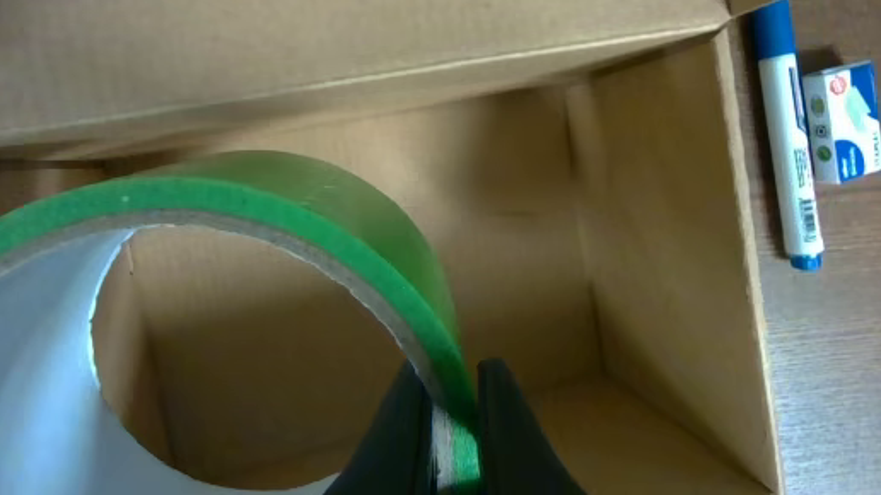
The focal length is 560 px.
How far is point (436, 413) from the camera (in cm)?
8.0
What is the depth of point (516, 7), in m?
0.128
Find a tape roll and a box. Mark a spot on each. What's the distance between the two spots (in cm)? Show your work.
Tape roll: pixel (19, 429), depth ~ 10.1 cm
Box: pixel (839, 87), depth ~ 25.1 cm
Gap across the image ~ 26.9 cm
Depth gap = 25.1 - 10.1 = 15.0 cm
Total distance = sqrt(gap across the image**2 + depth gap**2) = sqrt(26.9**2 + 15.0**2) = 30.8 cm
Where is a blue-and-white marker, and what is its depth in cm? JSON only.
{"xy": [774, 31], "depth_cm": 24.5}
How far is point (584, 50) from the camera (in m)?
0.135
